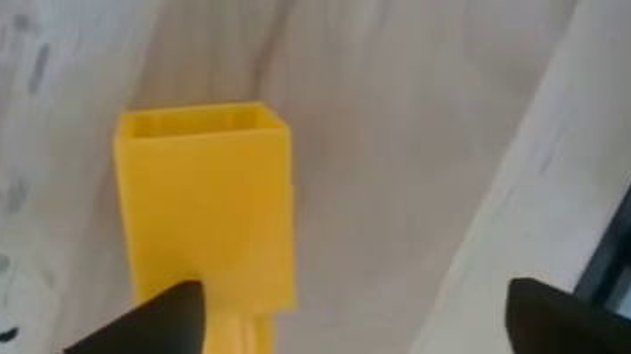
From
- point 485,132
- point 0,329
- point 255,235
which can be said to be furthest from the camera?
point 485,132

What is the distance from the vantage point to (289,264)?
11.0 centimetres

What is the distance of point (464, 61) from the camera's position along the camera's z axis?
0.471ft

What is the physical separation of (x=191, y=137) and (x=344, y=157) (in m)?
0.052

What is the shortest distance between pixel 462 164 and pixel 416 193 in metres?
0.014

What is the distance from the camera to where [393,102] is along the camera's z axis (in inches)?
5.57

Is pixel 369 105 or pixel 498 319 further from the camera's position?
pixel 498 319

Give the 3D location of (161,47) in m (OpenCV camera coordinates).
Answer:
(-0.033, -0.028, 0.124)

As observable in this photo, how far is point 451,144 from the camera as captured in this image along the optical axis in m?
0.149

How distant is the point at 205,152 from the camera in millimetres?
99

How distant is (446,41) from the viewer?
0.141m

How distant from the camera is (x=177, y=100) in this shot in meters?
0.128

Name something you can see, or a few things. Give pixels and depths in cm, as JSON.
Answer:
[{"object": "yellow brick", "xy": [207, 237], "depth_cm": 10.4}]

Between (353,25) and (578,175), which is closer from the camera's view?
(353,25)

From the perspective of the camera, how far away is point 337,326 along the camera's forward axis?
155 millimetres

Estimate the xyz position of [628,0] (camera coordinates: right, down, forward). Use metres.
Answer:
(0.080, -0.045, 0.151)

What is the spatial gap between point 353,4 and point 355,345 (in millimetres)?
90

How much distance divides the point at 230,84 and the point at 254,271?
45 mm
